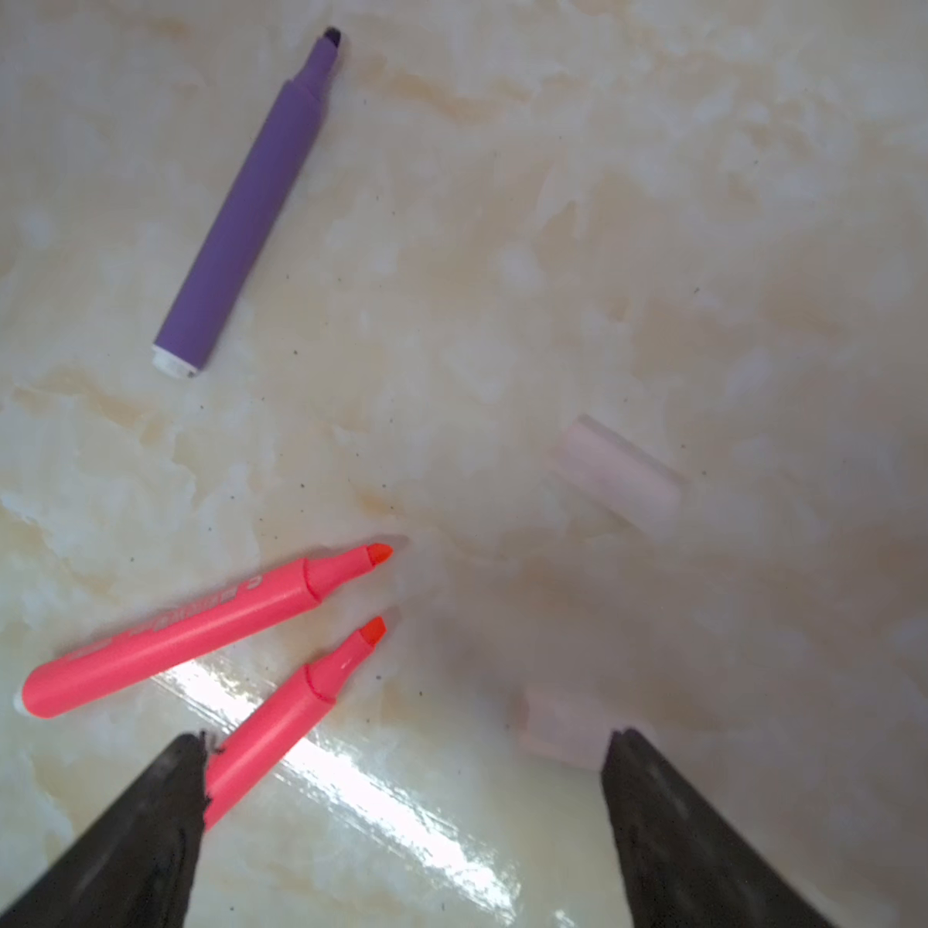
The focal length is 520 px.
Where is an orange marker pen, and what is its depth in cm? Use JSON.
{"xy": [264, 601], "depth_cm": 15.5}
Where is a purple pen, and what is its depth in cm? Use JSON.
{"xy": [187, 336], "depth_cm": 16.7}
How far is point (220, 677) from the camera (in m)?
0.166
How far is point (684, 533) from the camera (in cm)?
15.7
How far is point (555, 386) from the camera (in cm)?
16.5
